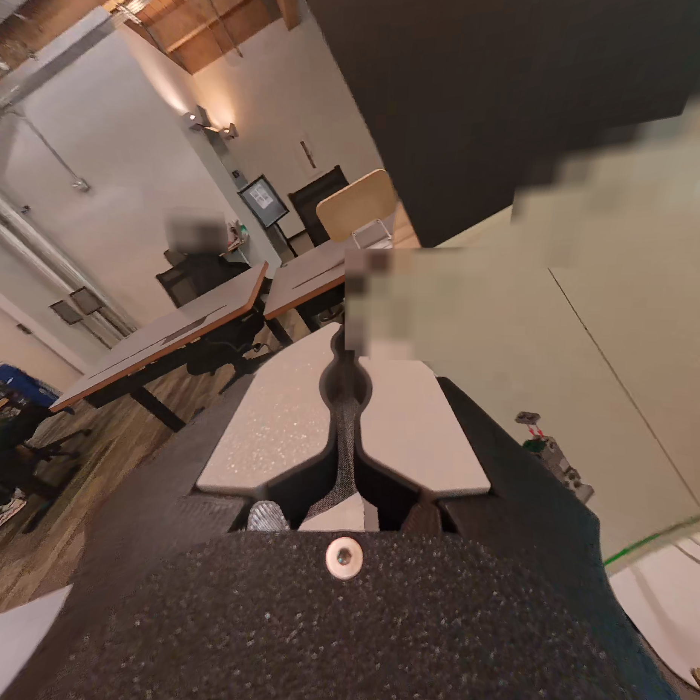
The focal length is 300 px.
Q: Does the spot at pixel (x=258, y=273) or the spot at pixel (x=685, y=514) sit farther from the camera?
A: spot at pixel (x=258, y=273)
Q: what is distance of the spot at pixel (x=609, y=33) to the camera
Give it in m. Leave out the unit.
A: 0.146
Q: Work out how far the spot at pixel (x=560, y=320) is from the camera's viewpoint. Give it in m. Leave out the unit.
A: 0.149
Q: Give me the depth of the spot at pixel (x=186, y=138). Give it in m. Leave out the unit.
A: 3.447
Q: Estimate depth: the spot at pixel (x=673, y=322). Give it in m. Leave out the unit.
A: 0.141
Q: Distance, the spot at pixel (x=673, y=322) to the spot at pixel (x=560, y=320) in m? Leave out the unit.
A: 0.047
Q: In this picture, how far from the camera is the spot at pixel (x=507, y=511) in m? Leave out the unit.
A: 0.060
